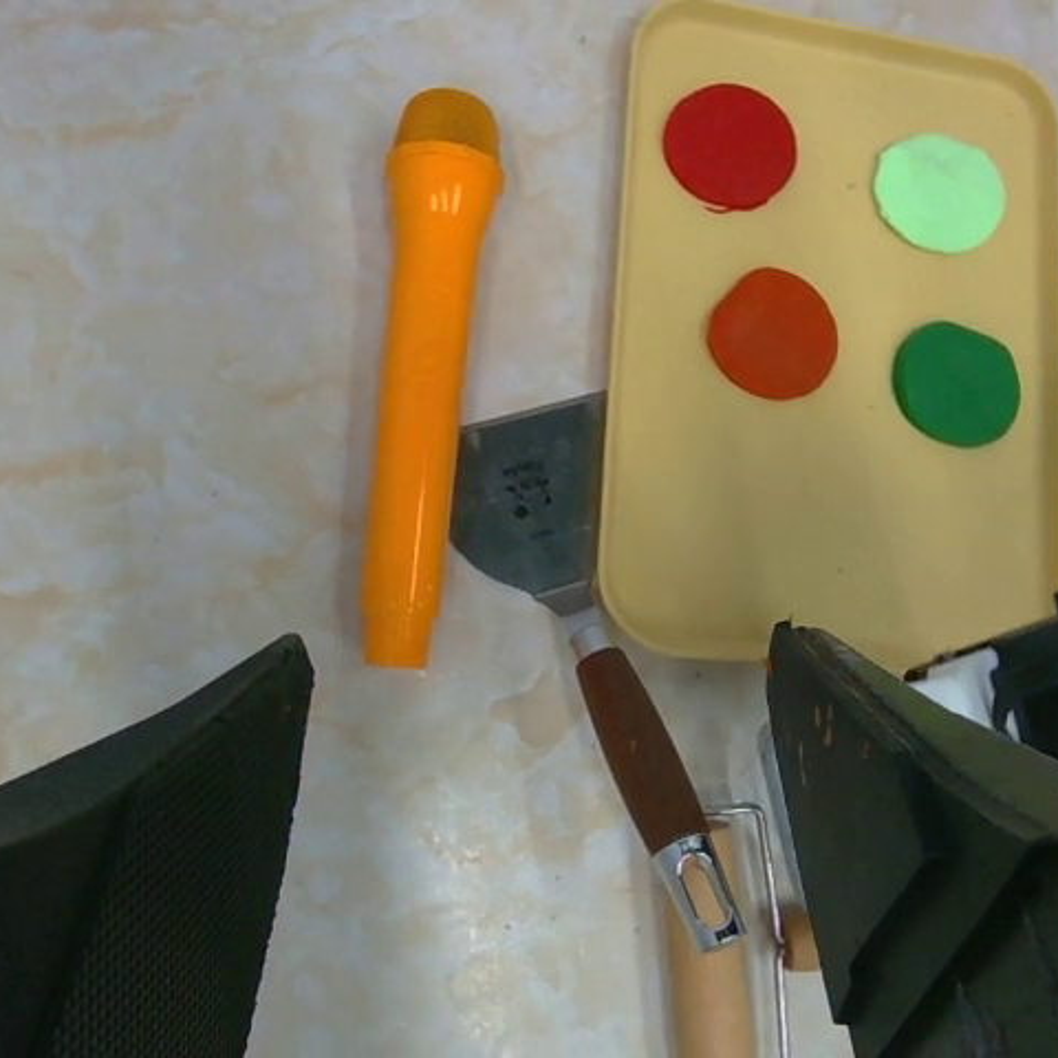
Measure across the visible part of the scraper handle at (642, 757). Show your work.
Physical span ≈ 12.2 cm
Endpoints: (586, 627), (723, 945)
Apparent span = √((723 - 586)² + (945 - 627)²) = 346 px
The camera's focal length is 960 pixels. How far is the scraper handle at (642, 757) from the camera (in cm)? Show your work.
Distance = focal length × physical span / apparent span = 960 × 12.2 / 346 = 33.8 cm
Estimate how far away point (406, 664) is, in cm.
36.6
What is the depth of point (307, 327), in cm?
39.9
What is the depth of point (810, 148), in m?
0.454
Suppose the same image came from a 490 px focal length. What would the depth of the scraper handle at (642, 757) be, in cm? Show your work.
Distance = focal length × physical span / apparent span = 490 × 12.2 / 346 = 17.3 cm
